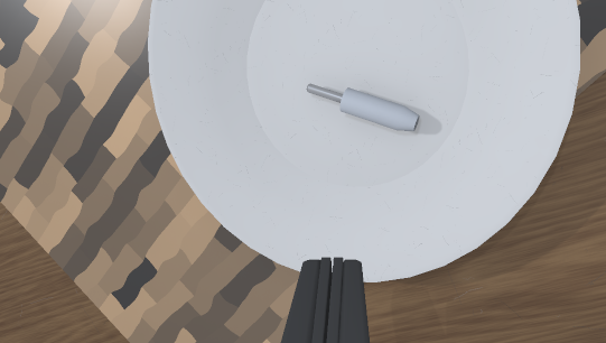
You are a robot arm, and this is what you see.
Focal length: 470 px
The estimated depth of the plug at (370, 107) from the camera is 0.198m.
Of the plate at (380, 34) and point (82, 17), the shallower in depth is the plate at (380, 34).
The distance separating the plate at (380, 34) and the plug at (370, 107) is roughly 0.032m.
